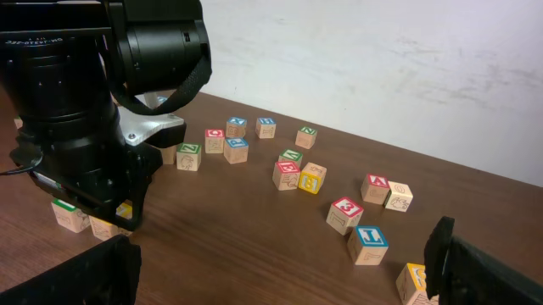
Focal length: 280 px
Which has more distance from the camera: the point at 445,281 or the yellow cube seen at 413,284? yellow cube seen at 413,284
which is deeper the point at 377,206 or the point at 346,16 point at 346,16
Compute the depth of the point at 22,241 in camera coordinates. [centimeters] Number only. 27.4
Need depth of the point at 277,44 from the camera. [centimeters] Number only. 59.3
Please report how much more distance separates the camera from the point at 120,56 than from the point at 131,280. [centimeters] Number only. 7.0
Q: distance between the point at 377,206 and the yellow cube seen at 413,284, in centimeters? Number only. 15.3
